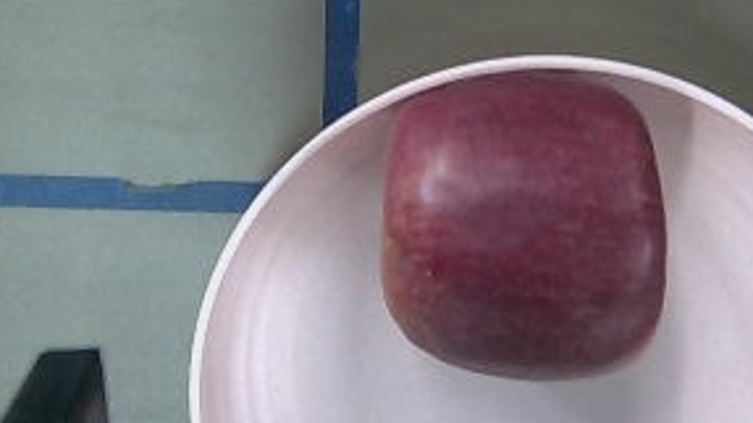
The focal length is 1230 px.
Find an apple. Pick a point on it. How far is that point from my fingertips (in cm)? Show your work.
Where the fingertips would meet: pixel (471, 380), depth ≈ 15.9 cm
Apple: pixel (523, 258), depth ≈ 27.7 cm
Ahead = object depth − fingertip depth = 27.7 − 15.9 = 11.8 cm
Right of the fingertips ≈ 2.0 cm
Down from the fingertips ≈ 0.1 cm
Straight-line distance = √(ahead² + right² + down²) = √(11.8² + 2.0² + 0.1²) = 12.0 cm
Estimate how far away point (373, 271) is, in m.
0.357
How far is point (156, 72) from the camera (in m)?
0.352
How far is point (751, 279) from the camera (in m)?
0.356
